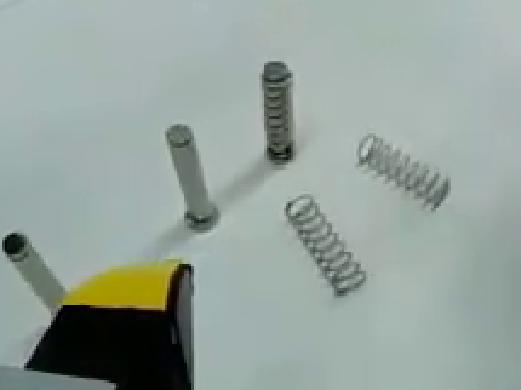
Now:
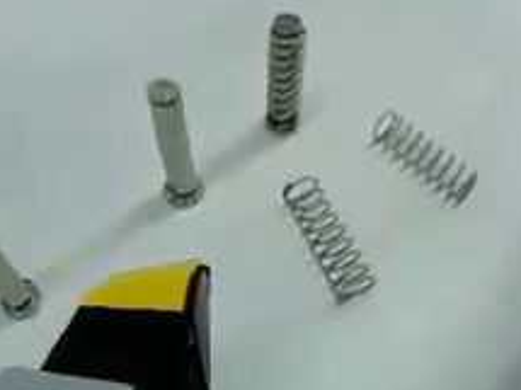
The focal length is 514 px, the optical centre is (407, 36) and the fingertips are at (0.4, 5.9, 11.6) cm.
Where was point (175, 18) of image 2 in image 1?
[178, 70]
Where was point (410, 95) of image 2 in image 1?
[389, 120]
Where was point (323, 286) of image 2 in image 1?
[323, 284]
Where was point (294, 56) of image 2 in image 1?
[284, 96]
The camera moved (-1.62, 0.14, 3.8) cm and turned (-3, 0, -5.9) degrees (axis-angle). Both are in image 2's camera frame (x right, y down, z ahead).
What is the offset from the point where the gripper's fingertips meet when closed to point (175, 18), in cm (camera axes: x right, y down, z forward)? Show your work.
In image 1: (178, 70)
Lens distortion: too large to triangulate
Depth ≈ 28.5 cm
Right of the camera ≈ -13.9 cm
Down from the camera ≈ -1.1 cm
From the fingertips = (right, down, depth) − fingertips = (-13.9, -1.1, 28.5) − (0.4, 5.9, 11.6) = (-14.3, -7.0, 16.9) cm
Between the fingers? no
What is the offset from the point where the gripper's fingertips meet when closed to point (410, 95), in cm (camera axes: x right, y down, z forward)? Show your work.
In image 1: (389, 120)
Lens distortion: small
With the camera's turn undone = (389, 120) rotated by (3, 0, 5.9) degrees = (382, 90)
Disparity in x = 382 − 410 = -28 px
Pixels from centre = 382 − 407 = -25 px
Depth = (focal length × move right − pixels from centre × move ahead) / disparity = (514 × (-1.62) − (-25) × 3.8) / (-28) = (-832.68 − (-95)) / (-28) = -737.68 / (-28) = 26.3 cm
Right of the camera = (x − centre x) × depth / focal length = (410 − 407) × 26.3 / 514 = 0.2 cm
Down from the camera = (y − centre y) × depth / focal length = (95 − 36) × 26.3 / 514 = 3.0 cm
From the fingertips = (right, down, depth) − fingertips = (0.2, 3.0, 26.3) − (0.4, 5.9, 11.6) = (-0.2, -2.9, 14.7) cm
Between the fingers? no
